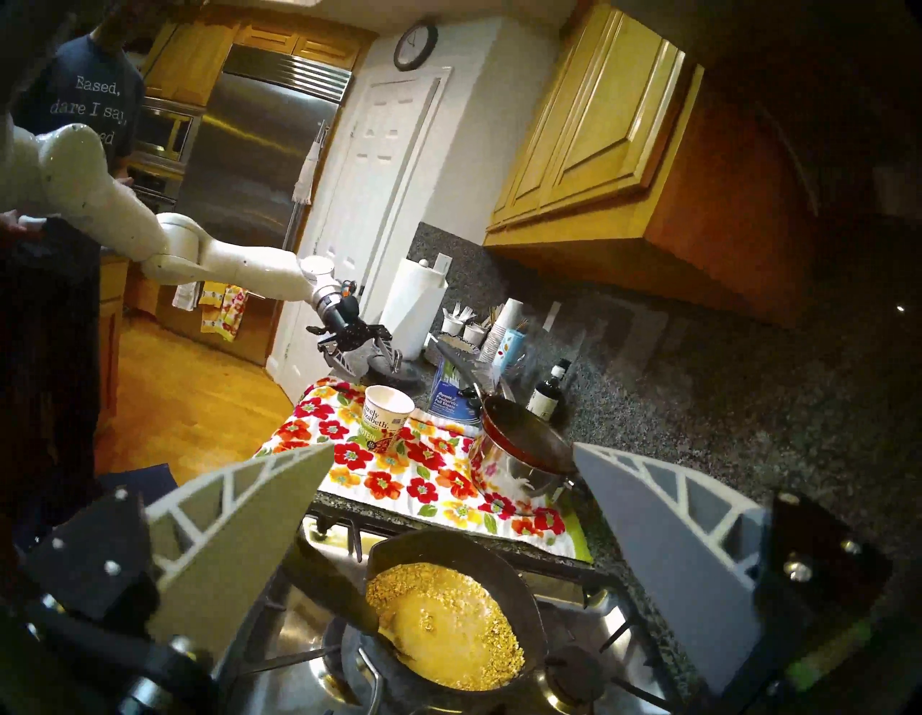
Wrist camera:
Prompt: For this image, determine the depth of the pot located at (520, 460). [m]
Response: 0.558

Prompt: I'm wondering whether the cup located at (389, 408) is less wide than 0.1 m. Return a boolean.
Response: true

Prompt: What would a ruler say the cup located at (389, 408) is, lengthwise? [m]
Response: 0.106

Prompt: What distance separates the cup located at (389, 408) from the camera? [m]
Response: 0.638

